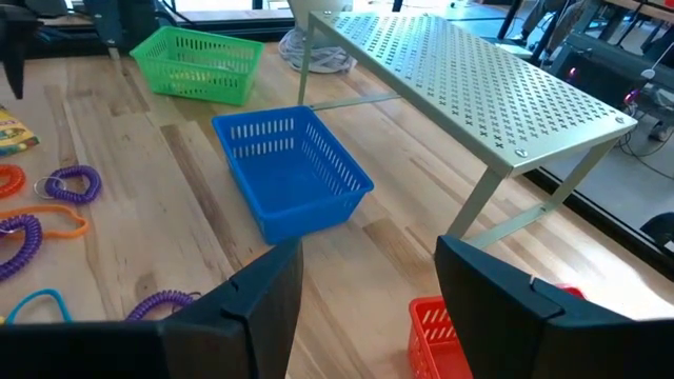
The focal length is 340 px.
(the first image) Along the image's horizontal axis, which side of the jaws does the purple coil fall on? left
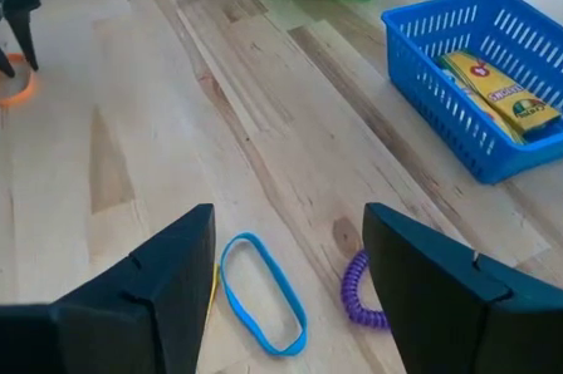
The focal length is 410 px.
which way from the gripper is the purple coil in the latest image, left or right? right
